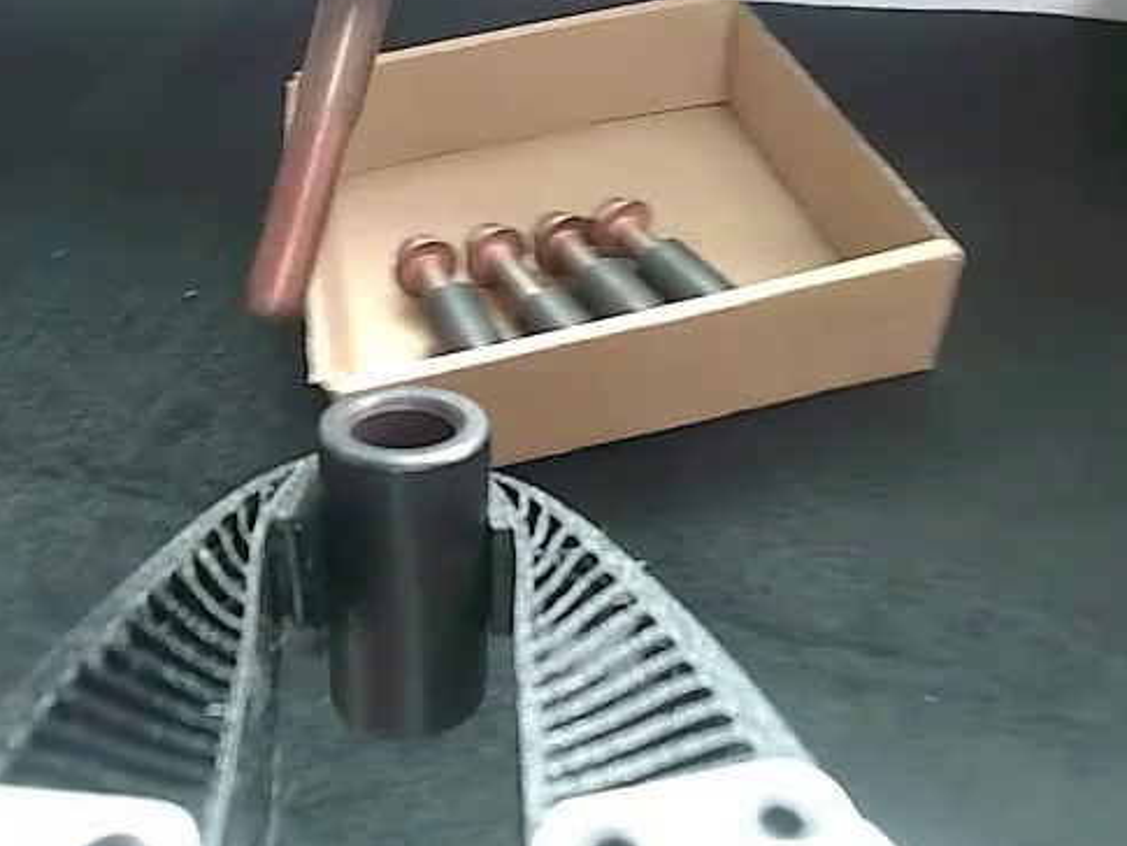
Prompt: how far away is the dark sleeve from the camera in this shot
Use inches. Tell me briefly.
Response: Depth: 4.8 inches.

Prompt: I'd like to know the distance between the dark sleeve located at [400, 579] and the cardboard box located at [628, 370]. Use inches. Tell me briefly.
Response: Looks like 5.9 inches.

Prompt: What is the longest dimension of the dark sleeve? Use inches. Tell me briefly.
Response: About 1.6 inches, I think.

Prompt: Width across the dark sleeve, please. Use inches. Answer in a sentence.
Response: I'd estimate 0.8 inches.

